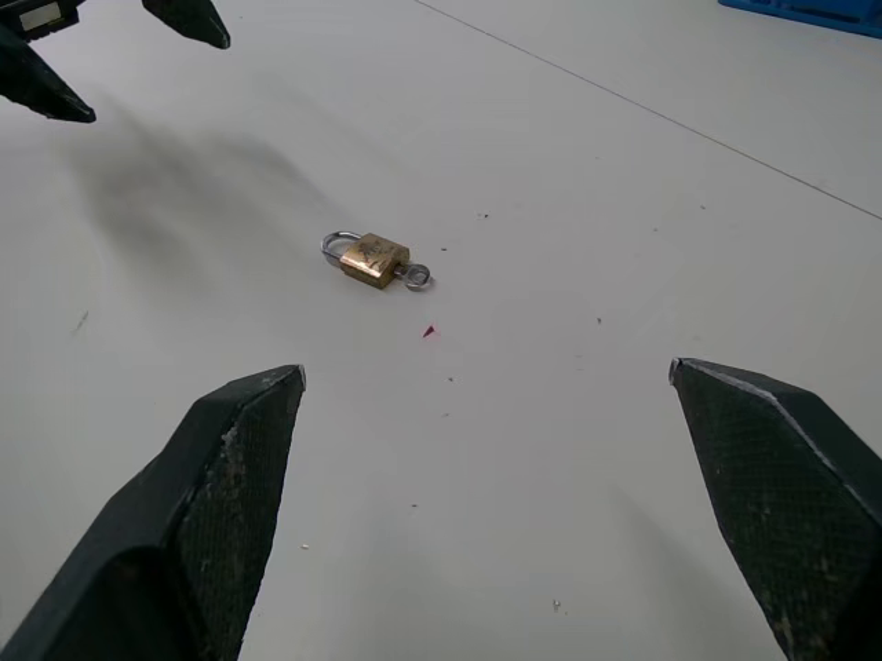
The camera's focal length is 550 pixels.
* **breadth of the brass padlock:** 2.0 centimetres
* **the brass padlock actual length:** 5.3 centimetres
* **lens-to-brass padlock distance:** 22.6 centimetres
